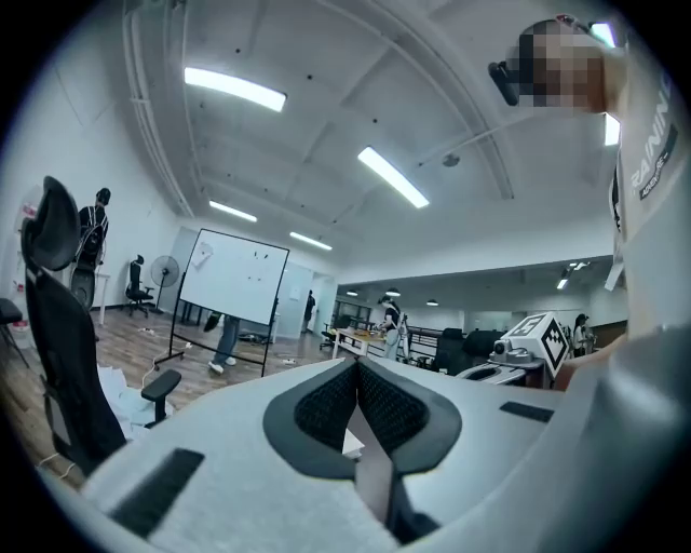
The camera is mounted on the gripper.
What's the camera-distance offset of the surface at [434, 252] beyond the surface at [212, 325]?
Options: 1.27 m | 2.00 m
1.27 m
What's the camera-distance offset of the surface at [212, 219] beyond the surface at [248, 144]?
Options: 0.70 m | 1.45 m
1.45 m
What's the camera-distance offset of the surface at [344, 187] beyond the surface at [268, 285]?
Options: 1.55 m | 0.79 m
1.55 m
how far away is the surface at [383, 187] from the camera in this shot
Options: 3.01 m | 6.08 m
3.01 m
Find the distance between the surface at [248, 144] and the surface at [268, 285].
Options: 2.87 m | 5.77 m
2.87 m
